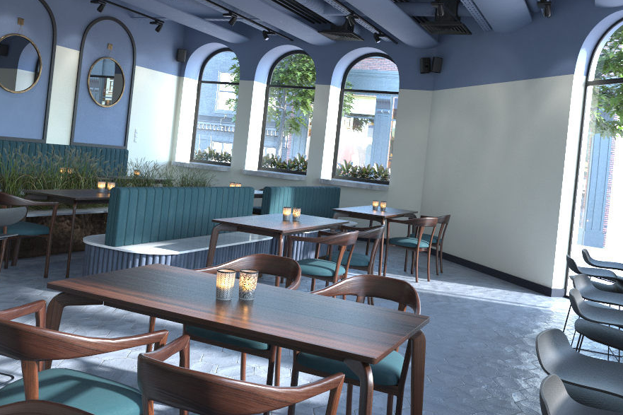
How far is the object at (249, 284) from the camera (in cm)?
265.8
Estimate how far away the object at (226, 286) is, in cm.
261.6
